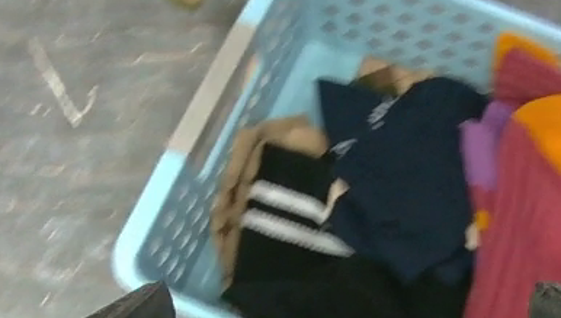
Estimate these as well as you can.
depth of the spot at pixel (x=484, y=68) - 37 cm
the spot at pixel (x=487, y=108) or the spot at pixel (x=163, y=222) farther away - the spot at pixel (x=487, y=108)
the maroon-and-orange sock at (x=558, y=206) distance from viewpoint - 30 cm
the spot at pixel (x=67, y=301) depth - 36 cm
